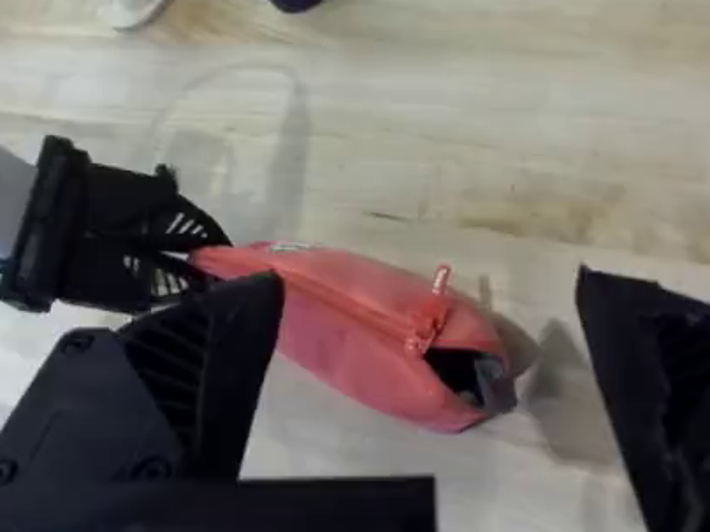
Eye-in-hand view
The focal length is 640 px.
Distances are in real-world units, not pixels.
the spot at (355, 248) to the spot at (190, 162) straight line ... 192 millimeters
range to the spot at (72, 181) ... 407 millimeters
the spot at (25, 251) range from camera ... 389 millimeters
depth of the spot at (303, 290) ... 409 millimeters
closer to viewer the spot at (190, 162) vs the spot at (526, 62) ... the spot at (526, 62)
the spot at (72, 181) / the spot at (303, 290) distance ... 152 millimeters
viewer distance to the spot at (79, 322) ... 614 millimeters
